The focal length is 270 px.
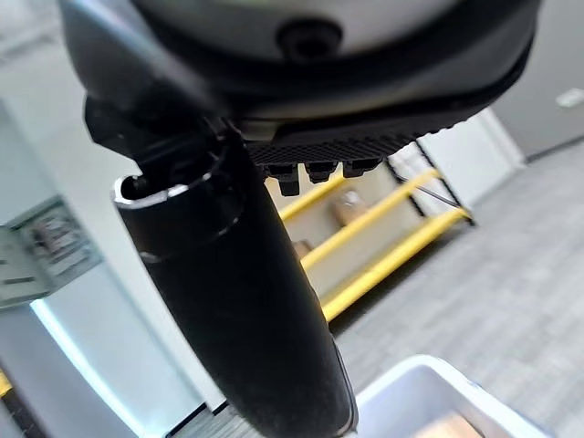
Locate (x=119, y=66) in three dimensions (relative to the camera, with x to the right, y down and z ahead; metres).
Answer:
(-0.033, -0.031, 0.051)

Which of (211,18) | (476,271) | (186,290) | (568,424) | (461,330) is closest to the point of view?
(211,18)

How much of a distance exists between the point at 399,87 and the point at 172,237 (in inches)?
2.23

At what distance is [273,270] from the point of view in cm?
6.9

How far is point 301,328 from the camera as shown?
0.07m

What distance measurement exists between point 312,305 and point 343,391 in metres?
0.04

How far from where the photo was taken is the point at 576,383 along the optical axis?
26.00 inches

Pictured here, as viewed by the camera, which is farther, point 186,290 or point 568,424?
point 568,424

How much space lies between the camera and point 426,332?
122.7 centimetres

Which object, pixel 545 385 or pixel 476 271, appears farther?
pixel 476 271

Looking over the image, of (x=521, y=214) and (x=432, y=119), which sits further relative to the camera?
(x=521, y=214)

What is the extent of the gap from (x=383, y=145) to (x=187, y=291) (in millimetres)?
67

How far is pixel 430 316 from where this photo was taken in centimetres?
132.6

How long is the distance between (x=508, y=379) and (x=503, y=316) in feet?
0.97

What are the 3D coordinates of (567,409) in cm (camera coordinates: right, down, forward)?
(64.5, 42.4, 62.4)

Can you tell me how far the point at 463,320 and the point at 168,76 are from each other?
4.528 feet

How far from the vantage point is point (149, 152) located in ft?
0.20

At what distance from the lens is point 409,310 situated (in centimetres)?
149.3

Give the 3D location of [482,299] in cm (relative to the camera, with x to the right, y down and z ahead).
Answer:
(81.8, 30.6, 118.4)

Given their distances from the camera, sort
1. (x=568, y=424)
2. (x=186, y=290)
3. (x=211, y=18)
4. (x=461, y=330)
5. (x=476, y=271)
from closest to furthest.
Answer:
(x=211, y=18) → (x=186, y=290) → (x=568, y=424) → (x=461, y=330) → (x=476, y=271)

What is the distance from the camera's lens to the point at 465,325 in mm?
1110

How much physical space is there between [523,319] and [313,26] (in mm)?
1253

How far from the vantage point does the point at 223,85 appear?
54 millimetres
